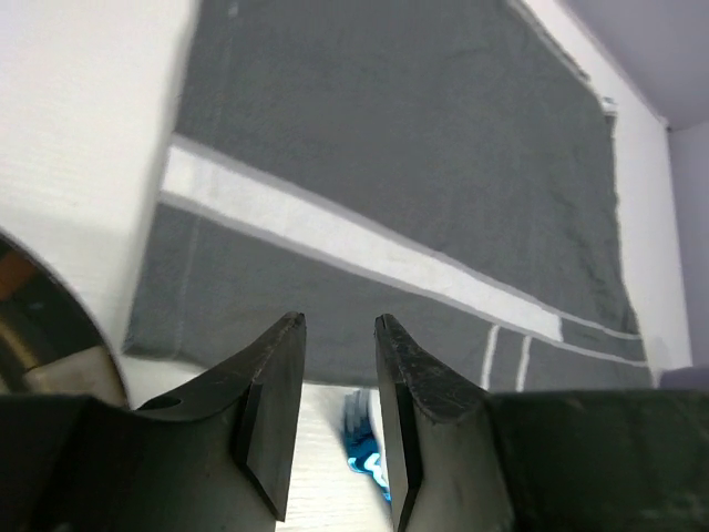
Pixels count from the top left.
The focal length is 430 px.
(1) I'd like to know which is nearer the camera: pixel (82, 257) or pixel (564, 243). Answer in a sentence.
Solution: Of pixel (82, 257) and pixel (564, 243), the one in front from the camera's view is pixel (82, 257).
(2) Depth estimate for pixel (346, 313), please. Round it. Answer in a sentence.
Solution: Pixel (346, 313) has a depth from the camera of 26 centimeters.
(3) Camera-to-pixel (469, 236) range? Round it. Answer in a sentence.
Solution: Pixel (469, 236) sits 35 centimeters from the camera.
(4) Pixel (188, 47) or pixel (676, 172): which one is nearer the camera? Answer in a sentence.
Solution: In the comparison between pixel (188, 47) and pixel (676, 172), the closer to the camera is pixel (188, 47).
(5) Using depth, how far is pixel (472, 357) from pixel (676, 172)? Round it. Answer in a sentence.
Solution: Measured point to point, pixel (472, 357) and pixel (676, 172) are 73 centimeters apart.
